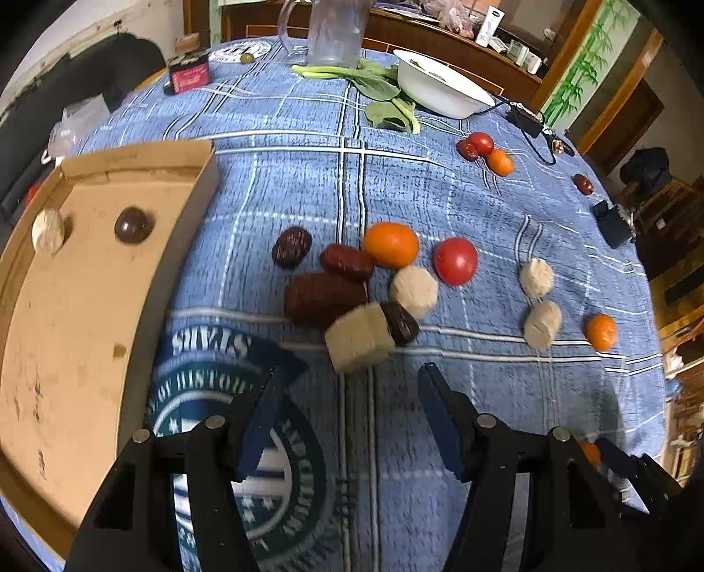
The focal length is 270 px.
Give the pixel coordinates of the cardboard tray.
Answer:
[87,308]

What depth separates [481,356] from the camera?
6.20 inches

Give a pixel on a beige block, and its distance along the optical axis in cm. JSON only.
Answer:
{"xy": [359, 337], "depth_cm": 12.1}

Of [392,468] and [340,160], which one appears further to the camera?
[340,160]

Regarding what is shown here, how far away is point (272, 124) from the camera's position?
197mm

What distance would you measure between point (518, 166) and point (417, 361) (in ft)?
0.980

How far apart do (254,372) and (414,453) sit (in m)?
0.096

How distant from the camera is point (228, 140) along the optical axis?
0.171 meters

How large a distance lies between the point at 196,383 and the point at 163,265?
2.50 inches

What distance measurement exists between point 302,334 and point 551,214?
1.007 feet

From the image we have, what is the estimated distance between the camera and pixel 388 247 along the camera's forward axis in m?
0.150

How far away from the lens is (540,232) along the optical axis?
18.4cm

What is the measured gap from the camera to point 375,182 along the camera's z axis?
0.196 metres

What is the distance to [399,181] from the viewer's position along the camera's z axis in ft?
0.638

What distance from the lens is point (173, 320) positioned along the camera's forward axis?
0.130m

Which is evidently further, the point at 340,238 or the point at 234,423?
the point at 340,238

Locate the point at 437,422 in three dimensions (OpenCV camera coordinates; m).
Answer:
(0.029, 0.043, 0.082)

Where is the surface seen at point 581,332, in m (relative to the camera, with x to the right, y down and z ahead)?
(0.215, 0.034, 0.182)

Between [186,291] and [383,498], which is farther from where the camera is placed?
[186,291]
